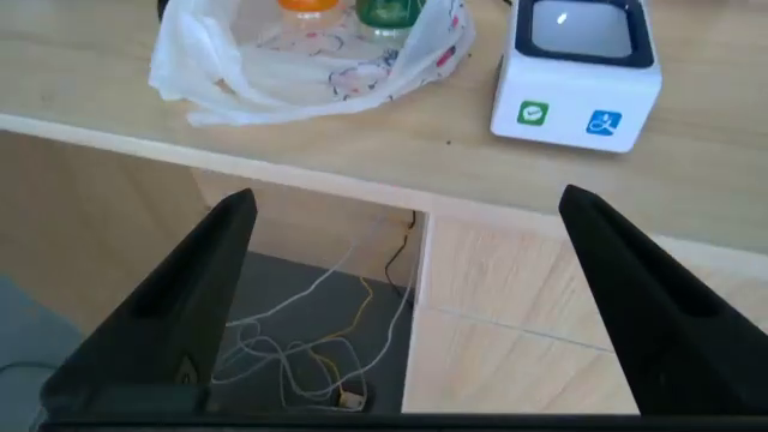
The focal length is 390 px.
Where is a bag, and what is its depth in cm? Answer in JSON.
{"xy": [262, 72], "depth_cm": 32.4}
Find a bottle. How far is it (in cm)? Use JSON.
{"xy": [388, 17], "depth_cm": 37.6}
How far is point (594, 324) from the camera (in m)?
0.336
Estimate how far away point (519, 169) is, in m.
0.274
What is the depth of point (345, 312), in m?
1.220
